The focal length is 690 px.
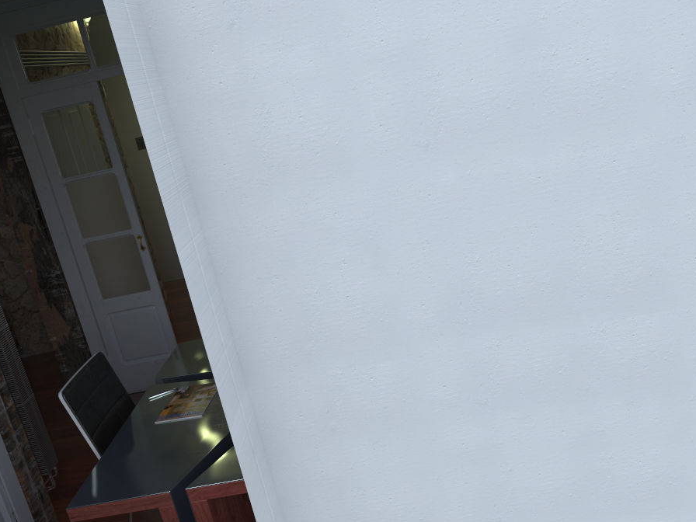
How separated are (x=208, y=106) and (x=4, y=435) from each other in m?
2.52

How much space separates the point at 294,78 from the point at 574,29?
62cm

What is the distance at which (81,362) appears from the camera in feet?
16.4

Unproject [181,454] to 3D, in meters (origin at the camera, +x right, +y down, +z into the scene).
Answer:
(-0.65, 0.75, 2.72)

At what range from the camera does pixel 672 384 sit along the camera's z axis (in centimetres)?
171

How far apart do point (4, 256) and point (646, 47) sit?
594cm

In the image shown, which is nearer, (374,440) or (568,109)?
(568,109)

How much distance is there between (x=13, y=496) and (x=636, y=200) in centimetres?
312

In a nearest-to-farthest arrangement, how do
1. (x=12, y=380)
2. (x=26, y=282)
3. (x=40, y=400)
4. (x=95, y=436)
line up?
(x=95, y=436) → (x=12, y=380) → (x=40, y=400) → (x=26, y=282)

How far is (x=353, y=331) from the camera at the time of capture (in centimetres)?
170

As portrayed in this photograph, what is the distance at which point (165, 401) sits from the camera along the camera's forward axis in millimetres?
3217

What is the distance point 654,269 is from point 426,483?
790 millimetres

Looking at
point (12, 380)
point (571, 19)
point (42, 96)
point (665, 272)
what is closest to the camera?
point (571, 19)

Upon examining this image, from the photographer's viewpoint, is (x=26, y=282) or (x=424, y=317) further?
(x=26, y=282)

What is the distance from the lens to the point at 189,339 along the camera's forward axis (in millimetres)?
5868

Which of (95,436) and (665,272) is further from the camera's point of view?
(95,436)

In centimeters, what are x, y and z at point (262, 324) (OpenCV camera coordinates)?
(-21, 16, 171)

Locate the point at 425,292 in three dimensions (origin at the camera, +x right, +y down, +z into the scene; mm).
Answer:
(187, 76, 1665)

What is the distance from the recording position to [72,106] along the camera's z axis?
14.6 ft

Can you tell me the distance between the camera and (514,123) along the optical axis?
153 centimetres

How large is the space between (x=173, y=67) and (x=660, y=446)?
151cm

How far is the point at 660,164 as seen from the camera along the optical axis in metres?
1.55

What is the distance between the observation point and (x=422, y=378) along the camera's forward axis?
5.69 feet
